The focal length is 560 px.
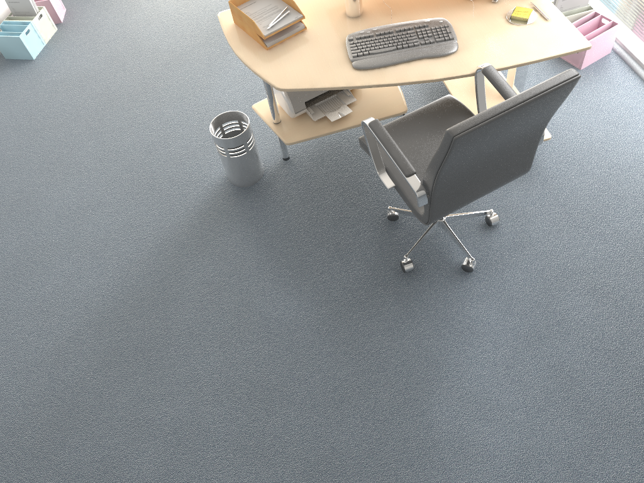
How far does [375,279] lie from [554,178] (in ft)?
3.55

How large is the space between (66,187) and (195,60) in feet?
4.11

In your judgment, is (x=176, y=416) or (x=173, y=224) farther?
(x=173, y=224)

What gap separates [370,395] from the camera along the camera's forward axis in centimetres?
231

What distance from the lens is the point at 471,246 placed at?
2676 millimetres

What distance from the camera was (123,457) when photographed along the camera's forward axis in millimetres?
2292

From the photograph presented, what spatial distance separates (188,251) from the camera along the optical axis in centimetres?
287

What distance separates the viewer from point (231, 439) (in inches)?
89.8

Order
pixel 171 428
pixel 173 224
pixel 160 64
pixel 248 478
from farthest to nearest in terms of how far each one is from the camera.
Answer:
pixel 160 64 → pixel 173 224 → pixel 171 428 → pixel 248 478

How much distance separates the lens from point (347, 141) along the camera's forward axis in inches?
126

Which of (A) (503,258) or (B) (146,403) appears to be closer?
(B) (146,403)

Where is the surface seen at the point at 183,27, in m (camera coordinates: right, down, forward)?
(-1.01, -1.56, 4.07)

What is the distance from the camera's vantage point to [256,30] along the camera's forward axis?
8.33ft

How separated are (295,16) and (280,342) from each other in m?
1.49

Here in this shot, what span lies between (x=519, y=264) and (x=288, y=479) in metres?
1.39

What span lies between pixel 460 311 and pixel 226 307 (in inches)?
42.6

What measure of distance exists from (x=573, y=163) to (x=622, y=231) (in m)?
0.46

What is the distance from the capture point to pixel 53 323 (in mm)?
2717

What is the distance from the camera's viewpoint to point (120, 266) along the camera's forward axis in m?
2.87

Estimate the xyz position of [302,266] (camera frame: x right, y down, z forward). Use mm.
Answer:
(-97, 125, 2729)

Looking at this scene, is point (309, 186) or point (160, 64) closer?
point (309, 186)

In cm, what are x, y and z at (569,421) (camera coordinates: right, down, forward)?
(96, 70, 216)

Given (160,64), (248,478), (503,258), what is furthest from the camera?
(160,64)
